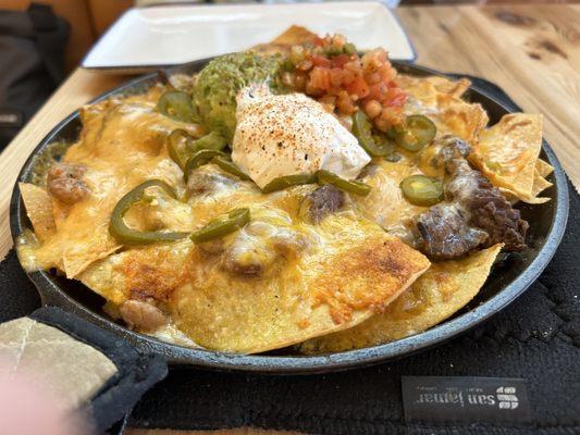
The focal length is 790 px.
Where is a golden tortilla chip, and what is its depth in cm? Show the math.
Pixel: (266, 297)
Edges: (86, 284), (426, 268)
Size in the image = sqrt((426 - 86)^2 + (284 - 268)^2) = 340 px
Real size: about 15.4 cm
Depth = focal length * real size / size in the image = 790 * 15.4 / 340 = 35.8 cm
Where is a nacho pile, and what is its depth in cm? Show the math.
Pixel: (293, 226)
Edges: (23, 235), (550, 183)
Size in the image = sqrt((550 - 23)^2 + (235 - 183)^2) = 530 px
Real size: about 26.1 cm
Depth = focal length * real size / size in the image = 790 * 26.1 / 530 = 38.9 cm
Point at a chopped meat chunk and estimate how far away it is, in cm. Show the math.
Pixel: (468, 210)
Edges: (443, 137), (482, 246)
Size in the image = sqrt((482 - 443)^2 + (246 - 137)^2) = 116 px
Real size: about 5.7 cm
Depth = focal length * real size / size in the image = 790 * 5.7 / 116 = 38.8 cm
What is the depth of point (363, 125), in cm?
44.8
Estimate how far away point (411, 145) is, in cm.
44.0
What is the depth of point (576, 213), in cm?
44.0
